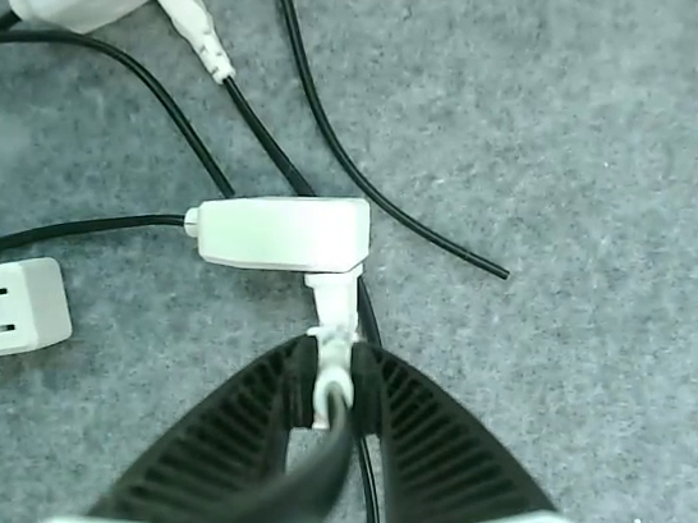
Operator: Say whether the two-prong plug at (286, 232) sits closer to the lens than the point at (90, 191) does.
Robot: yes
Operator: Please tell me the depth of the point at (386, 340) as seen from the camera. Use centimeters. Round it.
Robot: 20 centimeters
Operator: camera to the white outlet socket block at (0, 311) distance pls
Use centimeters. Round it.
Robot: 19 centimeters
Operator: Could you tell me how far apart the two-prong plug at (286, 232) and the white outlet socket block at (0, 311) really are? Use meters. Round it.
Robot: 0.10 meters
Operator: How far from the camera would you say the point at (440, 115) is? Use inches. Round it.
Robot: 7 inches
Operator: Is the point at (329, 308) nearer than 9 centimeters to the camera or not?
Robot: no
